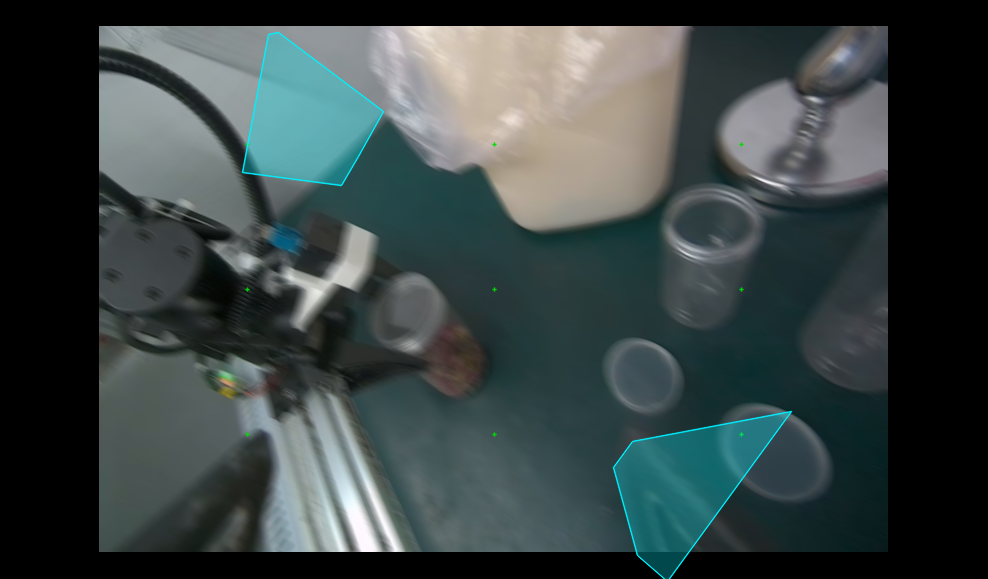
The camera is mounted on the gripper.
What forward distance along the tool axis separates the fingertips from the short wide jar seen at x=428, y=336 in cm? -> Around 15.9 cm
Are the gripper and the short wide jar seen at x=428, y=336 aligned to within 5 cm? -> No
